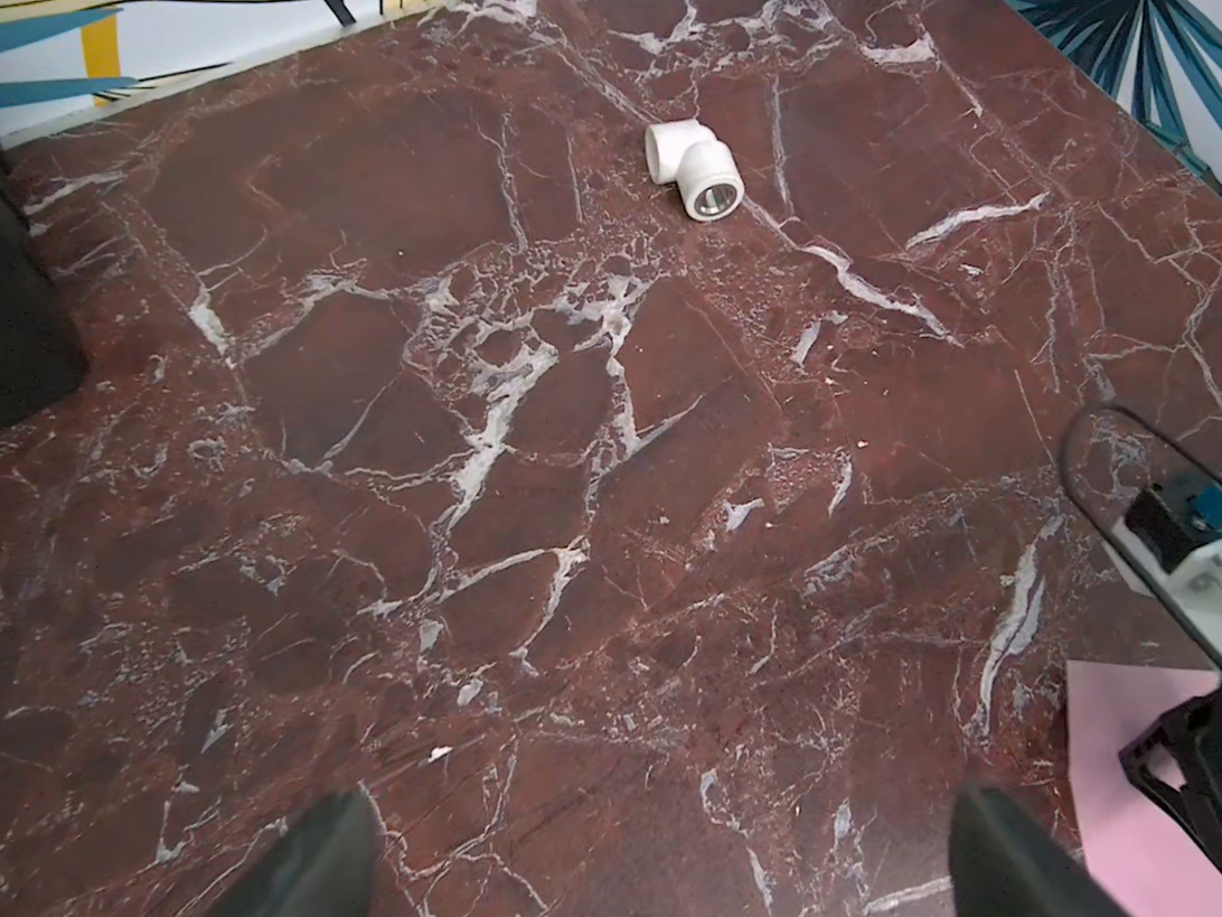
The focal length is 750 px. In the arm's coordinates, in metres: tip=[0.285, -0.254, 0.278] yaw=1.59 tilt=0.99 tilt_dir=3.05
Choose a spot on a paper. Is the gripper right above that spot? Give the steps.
Paper: pixel (1148, 866)
Where the gripper would land: (557, 839)
Error right in the image ≈ 0.279 m
Error up in the image ≈ -0.010 m
Image right, in the arm's axes = (cos(yaw), sin(yaw)) = (cos(1.59), sin(1.59)) = (-0.019, 1.000)
Image up, in the arm's axes = (-sin(yaw), cos(yaw)) = (-1.000, -0.019)
Move = error right · image right + error up · image up = 0.279 · (-0.019, 1.000) + (-0.010) · (-1.000, -0.019) = (0.005, 0.279) m
Goal = tip + move = (0.285, -0.254) + (0.005, 0.279) = (0.290, 0.025) m
Distance to move = √(0.005² + 0.279²) = 0.279 m
Lined up (within 0.02 m)? 0.279 ≥ 0.02, so no
